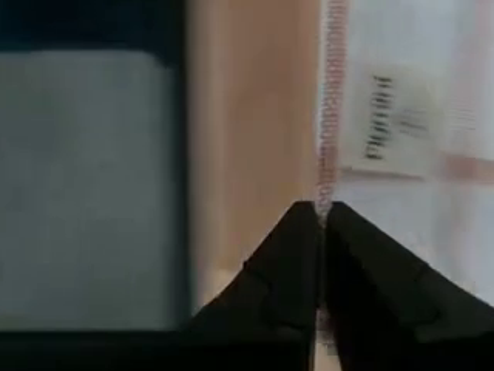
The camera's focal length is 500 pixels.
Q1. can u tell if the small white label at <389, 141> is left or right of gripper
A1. right

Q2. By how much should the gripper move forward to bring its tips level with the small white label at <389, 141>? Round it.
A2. 7 cm

